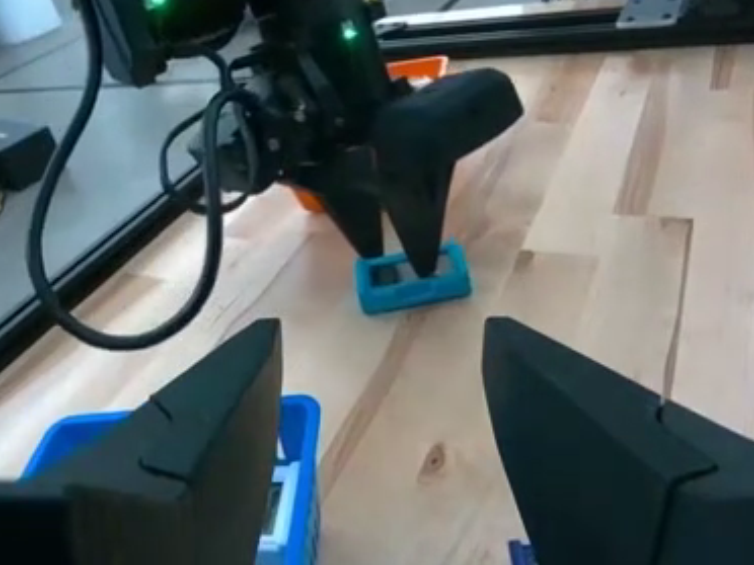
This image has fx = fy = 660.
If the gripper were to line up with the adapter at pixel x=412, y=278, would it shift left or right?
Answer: Right
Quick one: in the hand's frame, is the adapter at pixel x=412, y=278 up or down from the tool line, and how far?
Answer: 9.8 cm down
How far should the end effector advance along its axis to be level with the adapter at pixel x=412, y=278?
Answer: 24.0 cm
